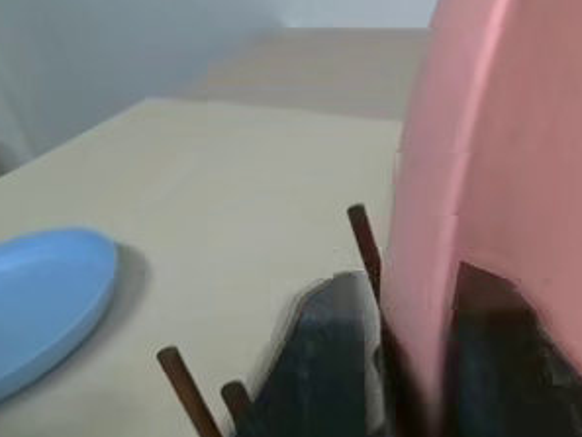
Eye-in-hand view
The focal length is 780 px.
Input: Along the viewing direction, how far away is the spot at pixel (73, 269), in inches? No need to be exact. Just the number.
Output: 22
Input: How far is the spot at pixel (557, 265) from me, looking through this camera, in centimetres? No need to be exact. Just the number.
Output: 11
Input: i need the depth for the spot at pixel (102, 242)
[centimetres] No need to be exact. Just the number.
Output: 55
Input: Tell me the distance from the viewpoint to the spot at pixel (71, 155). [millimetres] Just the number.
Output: 817
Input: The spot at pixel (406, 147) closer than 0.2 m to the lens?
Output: yes
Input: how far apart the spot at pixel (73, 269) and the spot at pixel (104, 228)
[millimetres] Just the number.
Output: 65
